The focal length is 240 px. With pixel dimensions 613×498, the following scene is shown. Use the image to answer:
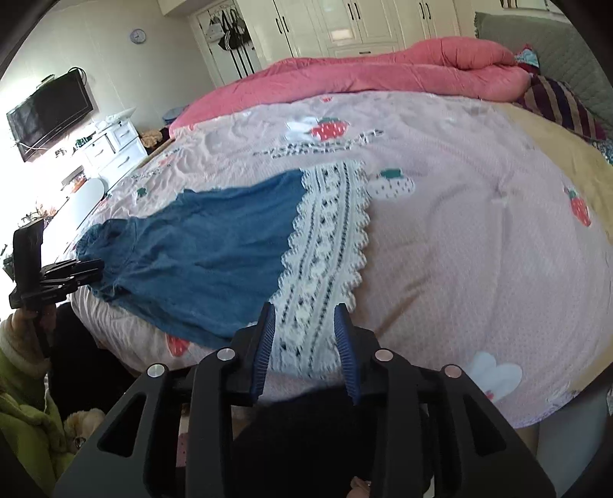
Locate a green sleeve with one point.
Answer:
[23,413]

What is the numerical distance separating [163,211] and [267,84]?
66.3 centimetres

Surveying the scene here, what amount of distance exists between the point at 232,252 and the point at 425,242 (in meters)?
0.19

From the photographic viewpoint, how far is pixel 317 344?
15.2cm

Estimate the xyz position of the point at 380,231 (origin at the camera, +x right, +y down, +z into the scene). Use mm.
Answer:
(70, -19, 209)

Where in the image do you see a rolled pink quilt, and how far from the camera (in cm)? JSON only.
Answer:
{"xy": [383, 72], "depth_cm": 55.7}

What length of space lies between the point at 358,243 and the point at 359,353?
0.389 ft

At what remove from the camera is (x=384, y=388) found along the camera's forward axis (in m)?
0.06

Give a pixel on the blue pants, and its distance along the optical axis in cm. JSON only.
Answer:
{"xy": [215, 252], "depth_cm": 24.3}

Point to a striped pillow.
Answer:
(559, 103)

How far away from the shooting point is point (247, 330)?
0.09 meters

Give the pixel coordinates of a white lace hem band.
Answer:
(326, 245)

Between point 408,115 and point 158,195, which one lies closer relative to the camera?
point 408,115

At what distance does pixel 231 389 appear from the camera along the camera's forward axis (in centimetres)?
6.3

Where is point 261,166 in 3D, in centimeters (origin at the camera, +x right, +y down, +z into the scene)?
(-7.8, -15.6, 40.0)

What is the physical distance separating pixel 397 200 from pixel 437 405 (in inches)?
8.41

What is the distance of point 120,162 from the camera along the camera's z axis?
1282mm

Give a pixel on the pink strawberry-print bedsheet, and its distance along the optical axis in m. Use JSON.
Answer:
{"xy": [459, 229], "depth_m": 0.186}

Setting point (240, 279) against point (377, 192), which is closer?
point (240, 279)

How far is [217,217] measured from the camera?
0.29 metres

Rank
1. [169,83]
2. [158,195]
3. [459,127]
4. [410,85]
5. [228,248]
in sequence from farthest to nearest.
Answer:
[169,83]
[410,85]
[158,195]
[459,127]
[228,248]

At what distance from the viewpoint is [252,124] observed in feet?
1.99

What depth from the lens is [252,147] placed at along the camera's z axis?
482mm
